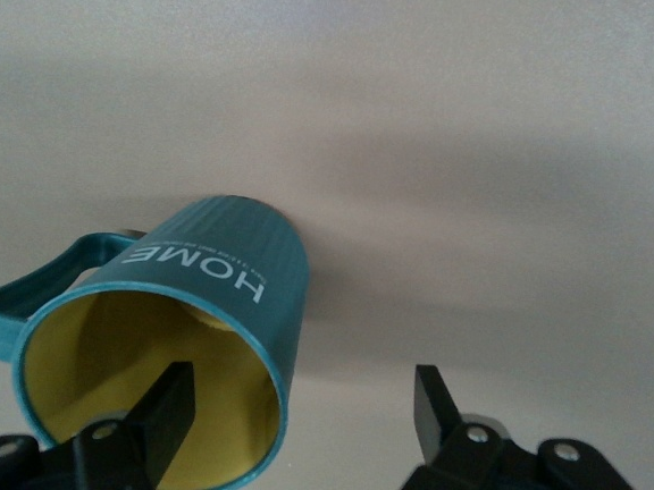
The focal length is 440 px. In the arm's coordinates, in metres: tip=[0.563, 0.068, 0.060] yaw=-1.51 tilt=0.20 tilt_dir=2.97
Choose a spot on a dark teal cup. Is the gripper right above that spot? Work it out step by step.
Dark teal cup: pixel (206, 290)
Spot straight below the gripper: (319, 298)
Offset right in the image ≈ -0.025 m
Offset up in the image ≈ 0.050 m
Image right, in the arm's axes = (cos(yaw), sin(yaw)) = (cos(-1.51), sin(-1.51)) = (0.061, -0.998)
Image up, in the arm's axes = (-sin(yaw), cos(yaw)) = (0.998, 0.061)
Move = offset right · image right + offset up · image up = -0.025 · (0.061, -0.998) + 0.050 · (0.998, 0.061) = (0.048, 0.028) m
Target = tip + move = (0.563, 0.068) + (0.048, 0.028) = (0.611, 0.096) m
Length of the move = √(0.048² + 0.028²) = 0.056 m
Lined up (within 0.02 m)? 0.056 ≥ 0.02, so no
